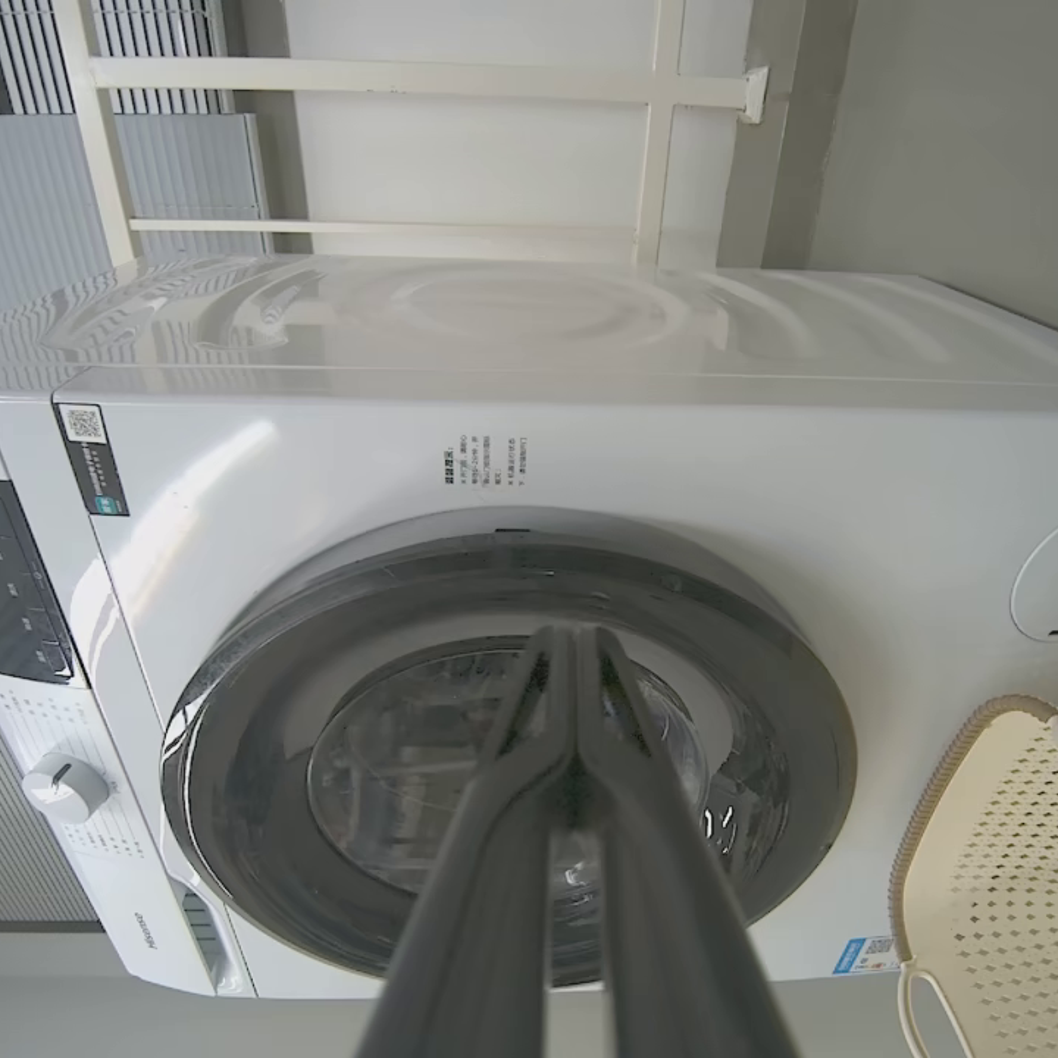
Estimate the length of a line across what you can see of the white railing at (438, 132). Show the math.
Real size ≈ 78.4 cm
Edges: (83, 132), (670, 132)
Apparent size = 670 − 83 = 587 px
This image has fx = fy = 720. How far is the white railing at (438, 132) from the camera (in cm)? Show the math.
Distance from the camera = focal length × real size / apparent size = 720 × 78.4 / 587 = 96.2 cm
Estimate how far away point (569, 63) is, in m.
0.985
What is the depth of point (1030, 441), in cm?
39.2
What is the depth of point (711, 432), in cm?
38.1
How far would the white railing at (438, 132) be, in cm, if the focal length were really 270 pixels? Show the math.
Distance from the camera = focal length × real size / apparent size = 270 × 78.4 / 587 = 36.1 cm
